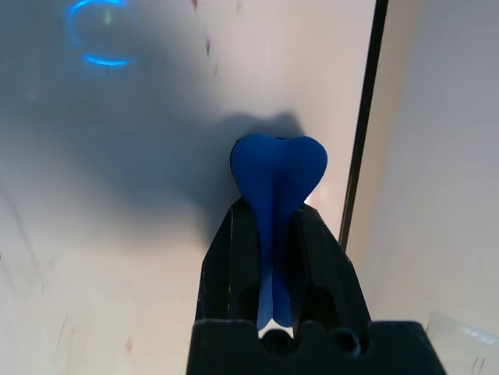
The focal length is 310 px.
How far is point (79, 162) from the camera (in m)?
0.099
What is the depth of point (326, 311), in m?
0.076
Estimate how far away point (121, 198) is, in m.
0.110
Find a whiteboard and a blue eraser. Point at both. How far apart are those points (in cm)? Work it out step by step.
Whiteboard: at (118, 196), depth ≈ 10.9 cm
Blue eraser: at (280, 167), depth ≈ 11.1 cm
Difference across the image ≈ 5.9 cm
Depth difference = 11.1 - 10.9 = 0.2 cm
Total distance = √(difference across the image² + depth difference²) = √(5.9² + 0.2²) = 5.9 cm
